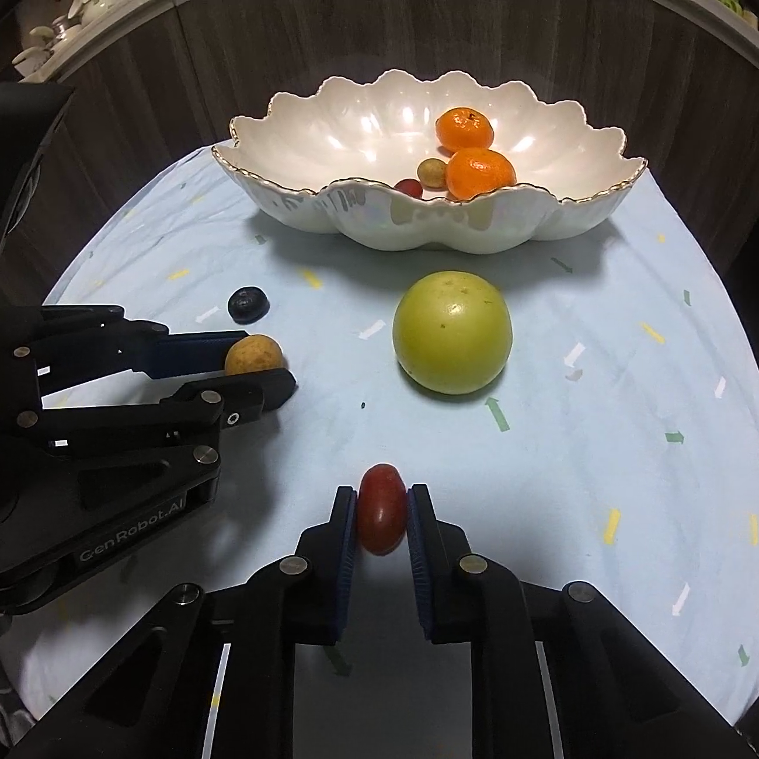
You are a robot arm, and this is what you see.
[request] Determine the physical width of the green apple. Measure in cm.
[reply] About 4.5 centimeters, judging by the image.
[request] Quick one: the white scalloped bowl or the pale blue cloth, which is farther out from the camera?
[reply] My answer is the white scalloped bowl.
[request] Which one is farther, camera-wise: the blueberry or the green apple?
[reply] The blueberry is farther.
